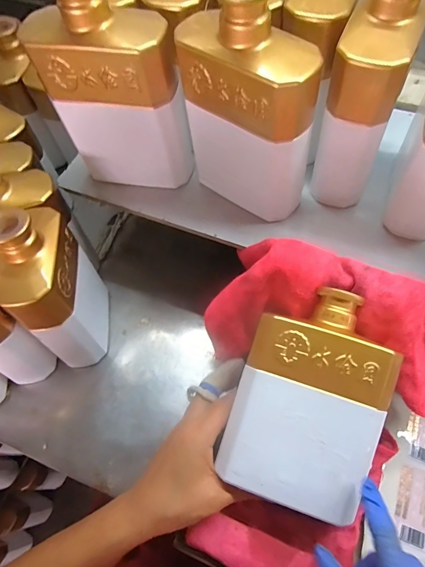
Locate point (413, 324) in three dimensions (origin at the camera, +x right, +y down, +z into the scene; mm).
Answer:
(156, 33, 261)

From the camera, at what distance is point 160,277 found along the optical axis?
0.483 meters

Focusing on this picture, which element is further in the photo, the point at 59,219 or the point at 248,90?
the point at 59,219

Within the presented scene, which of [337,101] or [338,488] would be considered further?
[337,101]

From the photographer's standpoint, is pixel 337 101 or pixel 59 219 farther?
pixel 59 219

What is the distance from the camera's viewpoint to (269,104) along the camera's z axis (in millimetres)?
252

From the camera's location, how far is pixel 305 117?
10.71 inches

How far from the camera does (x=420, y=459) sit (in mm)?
324

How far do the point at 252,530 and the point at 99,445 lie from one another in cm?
17.6

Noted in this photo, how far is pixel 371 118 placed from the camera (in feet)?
0.895

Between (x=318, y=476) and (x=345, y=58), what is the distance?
0.962 ft

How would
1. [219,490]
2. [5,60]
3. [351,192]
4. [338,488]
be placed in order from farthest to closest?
[5,60] → [351,192] → [219,490] → [338,488]

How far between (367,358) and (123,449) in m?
0.256

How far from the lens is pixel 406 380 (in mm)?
272

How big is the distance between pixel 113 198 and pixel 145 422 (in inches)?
9.42

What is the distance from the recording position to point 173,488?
10.01 inches

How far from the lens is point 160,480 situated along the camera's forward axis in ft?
0.850

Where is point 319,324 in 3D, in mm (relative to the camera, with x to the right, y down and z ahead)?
(86, 33, 273)

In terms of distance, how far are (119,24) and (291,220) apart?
8.05 inches

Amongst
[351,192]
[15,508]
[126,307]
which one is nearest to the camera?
[351,192]

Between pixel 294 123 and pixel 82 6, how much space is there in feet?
0.547

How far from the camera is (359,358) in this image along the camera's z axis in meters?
0.244

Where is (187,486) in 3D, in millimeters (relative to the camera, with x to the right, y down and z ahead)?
(-19, 154, 255)
